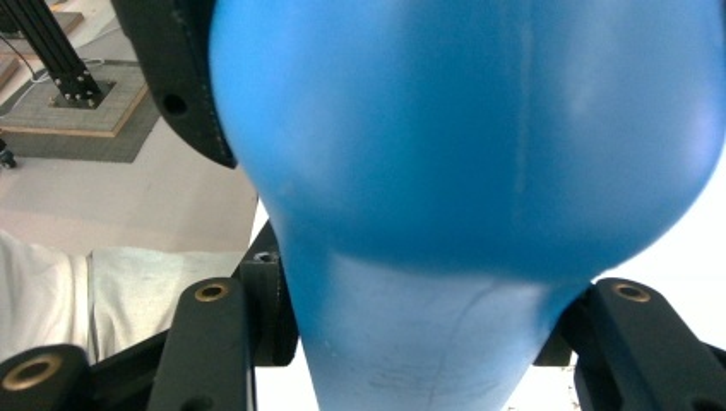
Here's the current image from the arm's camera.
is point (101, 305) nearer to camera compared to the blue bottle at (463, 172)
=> nope
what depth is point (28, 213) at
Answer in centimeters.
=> Somewhere near 106.0cm.
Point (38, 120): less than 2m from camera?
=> yep
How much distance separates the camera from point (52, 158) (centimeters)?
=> Maybe 118.6cm.
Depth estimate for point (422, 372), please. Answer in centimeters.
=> 7.0cm or so.
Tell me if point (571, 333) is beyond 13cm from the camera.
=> nope
